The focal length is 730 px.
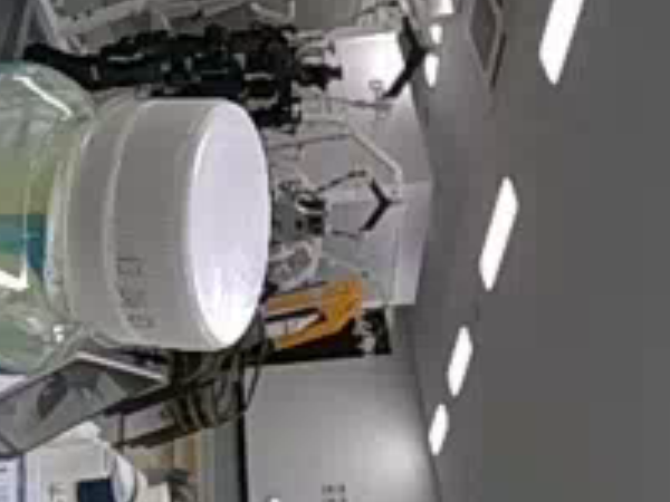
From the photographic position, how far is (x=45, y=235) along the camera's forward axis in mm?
112

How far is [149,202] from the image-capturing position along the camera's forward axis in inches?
4.34

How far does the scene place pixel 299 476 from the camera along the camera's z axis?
8.301 metres

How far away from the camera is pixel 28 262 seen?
11.3 centimetres

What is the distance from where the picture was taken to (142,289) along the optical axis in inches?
4.41

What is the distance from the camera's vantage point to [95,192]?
0.365 ft

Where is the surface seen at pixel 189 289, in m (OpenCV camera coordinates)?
(-0.023, 0.006, 0.112)

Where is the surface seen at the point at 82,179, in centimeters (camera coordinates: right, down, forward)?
(-4.1, -1.2, 11.2)

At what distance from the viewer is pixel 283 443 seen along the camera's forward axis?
27.524 ft

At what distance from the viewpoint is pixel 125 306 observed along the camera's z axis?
11.4 centimetres

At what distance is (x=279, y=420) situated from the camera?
27.756 ft

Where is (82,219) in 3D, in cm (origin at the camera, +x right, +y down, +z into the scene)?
(-4.0, -0.5, 11.2)
